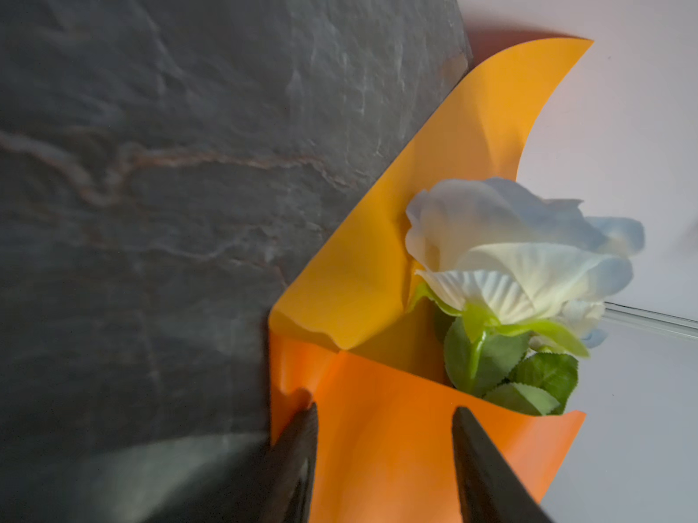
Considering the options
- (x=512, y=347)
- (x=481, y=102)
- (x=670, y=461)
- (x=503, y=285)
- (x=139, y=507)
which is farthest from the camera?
(x=670, y=461)

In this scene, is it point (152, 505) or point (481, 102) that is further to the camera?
point (481, 102)

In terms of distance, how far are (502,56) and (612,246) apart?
12.9cm

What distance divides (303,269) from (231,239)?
23mm

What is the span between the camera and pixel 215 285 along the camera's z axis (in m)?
0.070

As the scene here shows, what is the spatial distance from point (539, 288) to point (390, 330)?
0.060 meters

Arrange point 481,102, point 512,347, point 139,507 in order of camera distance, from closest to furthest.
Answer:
point 139,507 → point 512,347 → point 481,102

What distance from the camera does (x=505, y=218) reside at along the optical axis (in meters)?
0.086

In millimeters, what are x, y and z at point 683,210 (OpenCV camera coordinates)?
(342, -48, 271)

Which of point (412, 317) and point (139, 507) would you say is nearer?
point (139, 507)

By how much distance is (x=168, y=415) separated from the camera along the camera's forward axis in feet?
0.221

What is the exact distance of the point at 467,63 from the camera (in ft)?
0.497

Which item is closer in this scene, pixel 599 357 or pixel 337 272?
pixel 337 272

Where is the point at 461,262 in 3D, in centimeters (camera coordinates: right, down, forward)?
(3.7, 0.0, 9.4)

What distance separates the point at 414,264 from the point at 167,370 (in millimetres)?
97

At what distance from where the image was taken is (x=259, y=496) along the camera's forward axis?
64mm

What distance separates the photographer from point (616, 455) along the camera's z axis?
2.000 ft

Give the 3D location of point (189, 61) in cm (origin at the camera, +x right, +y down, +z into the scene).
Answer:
(-3.0, -3.5, 5.9)

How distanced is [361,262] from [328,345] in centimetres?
2.9

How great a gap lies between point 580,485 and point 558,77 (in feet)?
2.770

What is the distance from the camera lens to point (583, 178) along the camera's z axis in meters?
0.272

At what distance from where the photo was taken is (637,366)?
613 millimetres

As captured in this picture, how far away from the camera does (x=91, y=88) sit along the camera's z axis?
5.0 centimetres
